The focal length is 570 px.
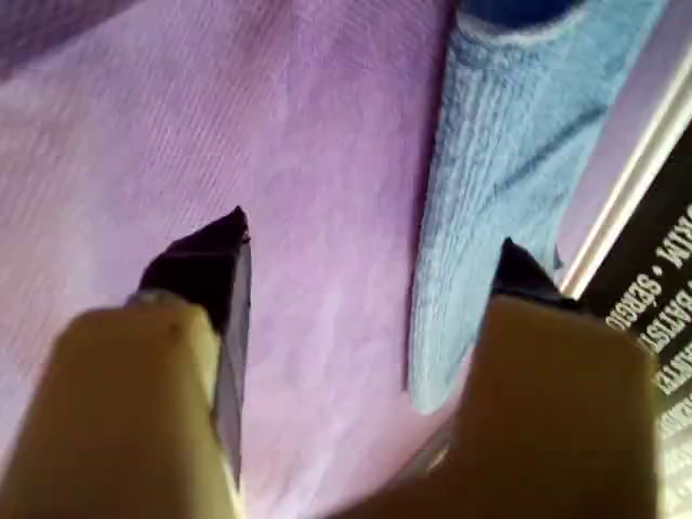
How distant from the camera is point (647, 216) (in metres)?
0.580

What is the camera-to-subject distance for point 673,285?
61.7 cm

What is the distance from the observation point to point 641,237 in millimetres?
604

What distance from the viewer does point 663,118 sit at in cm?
43.6

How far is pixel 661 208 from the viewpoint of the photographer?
0.561m
